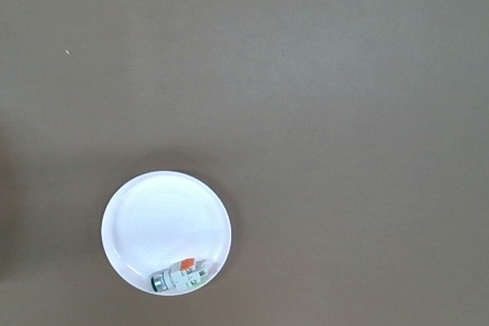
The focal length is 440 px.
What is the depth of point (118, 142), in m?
0.605
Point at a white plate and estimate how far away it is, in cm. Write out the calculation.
Pixel: (164, 219)
Opposite edges: (102, 235), (230, 228)
Apparent size = √((230 − 102)² + (235 − 228)²) = 128 px
Actual size ≈ 18.3 cm
Depth = focal length × actual size ÷ apparent size = 440 × 18.3 ÷ 128 = 62.9 cm
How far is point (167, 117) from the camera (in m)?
0.595
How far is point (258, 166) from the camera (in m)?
0.608
